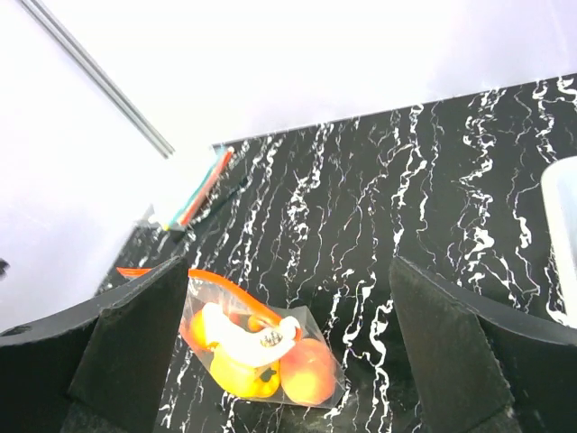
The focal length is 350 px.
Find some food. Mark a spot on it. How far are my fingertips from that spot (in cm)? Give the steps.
Where the fingertips would meet: at (287, 266), depth ≈ 14.9 cm
Food: at (307, 367), depth ≈ 44.5 cm
Forward = object depth − fingertip depth = 44.5 − 14.9 = 29.6 cm
Right of the fingertips ≈ 2.2 cm
Down from the fingertips ≈ 16.6 cm
Straight-line distance = √(forward² + right² + down²) = √(29.6² + 2.2² + 16.6²) = 34.0 cm
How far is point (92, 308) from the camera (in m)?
0.092
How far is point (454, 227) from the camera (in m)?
0.548
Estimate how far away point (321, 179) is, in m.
0.753
